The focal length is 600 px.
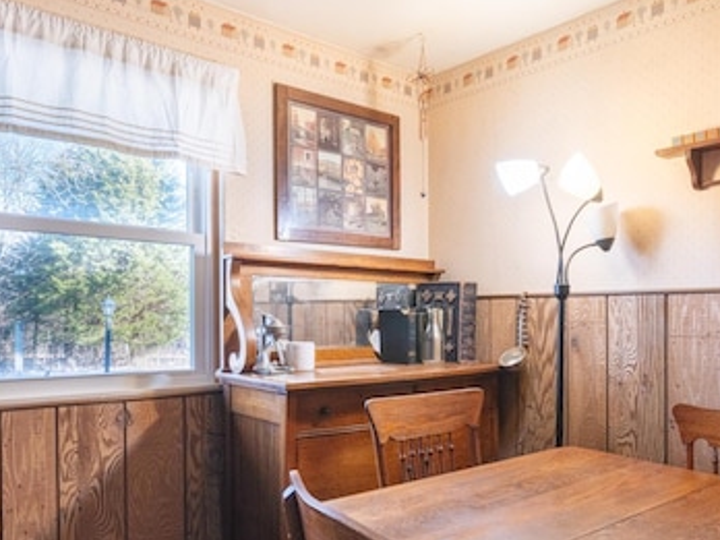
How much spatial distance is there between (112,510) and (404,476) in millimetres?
1092

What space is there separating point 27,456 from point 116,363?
41 cm

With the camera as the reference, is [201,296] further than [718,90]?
Yes

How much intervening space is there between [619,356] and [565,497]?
1.01 meters

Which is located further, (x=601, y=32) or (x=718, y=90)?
(x=601, y=32)

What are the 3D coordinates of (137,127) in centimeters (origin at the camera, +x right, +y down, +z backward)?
(-76, -48, -225)

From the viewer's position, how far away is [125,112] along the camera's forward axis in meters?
2.24

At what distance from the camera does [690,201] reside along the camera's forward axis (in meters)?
2.06

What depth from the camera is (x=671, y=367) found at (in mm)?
2050

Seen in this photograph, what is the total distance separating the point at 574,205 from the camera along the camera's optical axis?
8.03ft

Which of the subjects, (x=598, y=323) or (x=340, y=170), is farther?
(x=340, y=170)

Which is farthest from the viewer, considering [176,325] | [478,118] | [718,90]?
[478,118]

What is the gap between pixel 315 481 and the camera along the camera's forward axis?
1994 mm

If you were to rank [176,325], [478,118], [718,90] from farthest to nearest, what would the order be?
1. [478,118]
2. [176,325]
3. [718,90]

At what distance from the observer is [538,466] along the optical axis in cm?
162

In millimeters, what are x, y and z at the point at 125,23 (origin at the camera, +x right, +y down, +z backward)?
(-811, -854, -2322)

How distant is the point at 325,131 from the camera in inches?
110

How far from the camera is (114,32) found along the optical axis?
2280 mm

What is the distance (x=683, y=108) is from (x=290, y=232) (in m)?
1.59

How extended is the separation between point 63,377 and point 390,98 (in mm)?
1883

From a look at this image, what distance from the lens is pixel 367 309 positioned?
2.75m

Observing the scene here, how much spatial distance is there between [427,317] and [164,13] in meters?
1.55

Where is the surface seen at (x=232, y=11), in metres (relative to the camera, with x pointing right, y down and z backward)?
(-0.48, -1.01, -2.56)
